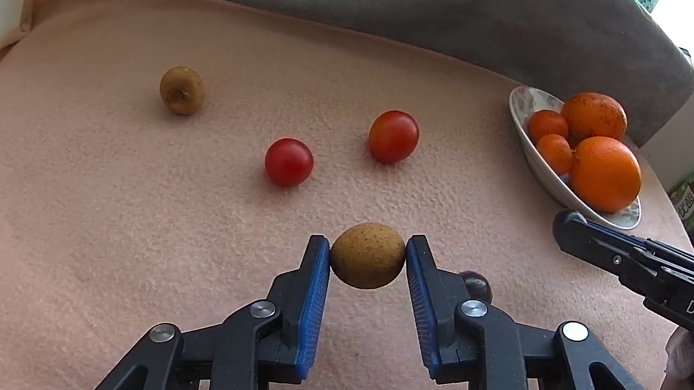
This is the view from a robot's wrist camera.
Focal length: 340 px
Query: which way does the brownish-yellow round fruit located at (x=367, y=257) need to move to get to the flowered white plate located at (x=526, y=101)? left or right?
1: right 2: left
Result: 1
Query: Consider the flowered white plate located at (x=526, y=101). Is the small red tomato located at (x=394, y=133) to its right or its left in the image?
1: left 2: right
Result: 1
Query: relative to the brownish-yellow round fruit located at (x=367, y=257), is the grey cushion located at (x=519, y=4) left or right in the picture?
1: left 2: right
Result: 2
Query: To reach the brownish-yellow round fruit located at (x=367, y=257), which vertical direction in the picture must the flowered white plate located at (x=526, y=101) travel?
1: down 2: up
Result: 1
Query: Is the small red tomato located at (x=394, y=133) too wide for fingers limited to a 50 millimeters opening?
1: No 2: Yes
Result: 1
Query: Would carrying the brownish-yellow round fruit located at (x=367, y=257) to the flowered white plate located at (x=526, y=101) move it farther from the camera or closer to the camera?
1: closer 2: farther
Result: 2
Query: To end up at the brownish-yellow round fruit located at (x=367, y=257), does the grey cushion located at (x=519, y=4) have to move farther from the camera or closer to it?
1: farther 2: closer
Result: 2
